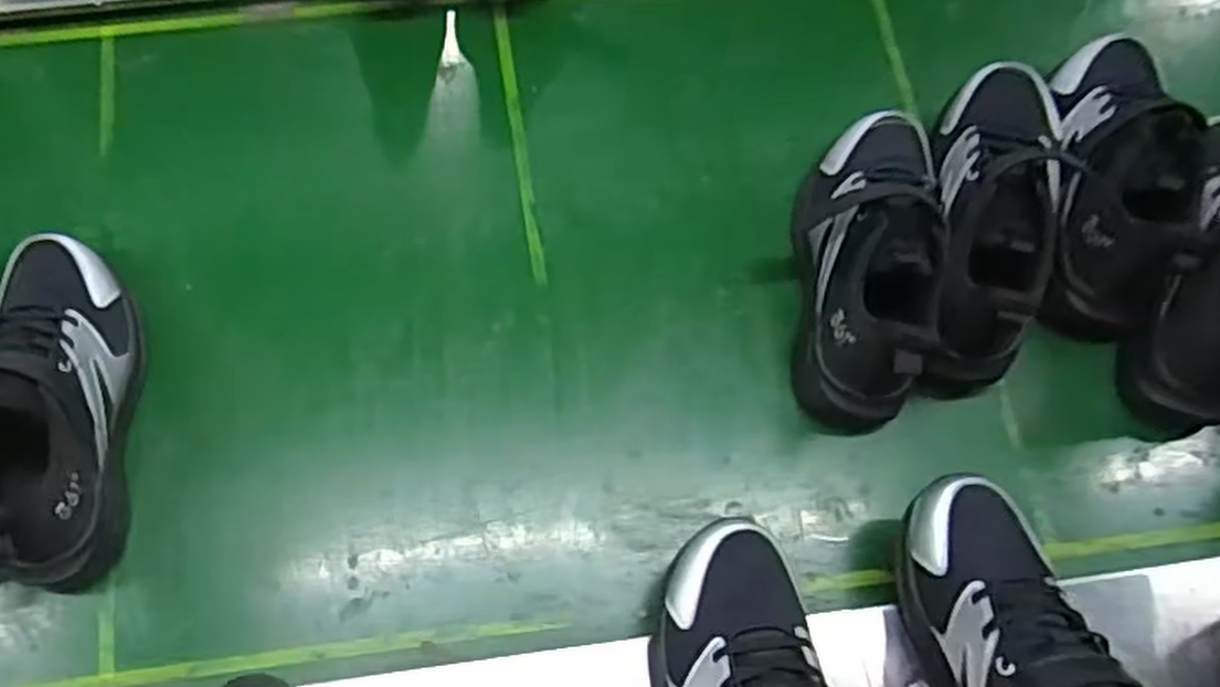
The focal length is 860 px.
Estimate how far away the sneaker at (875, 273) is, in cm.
63.6
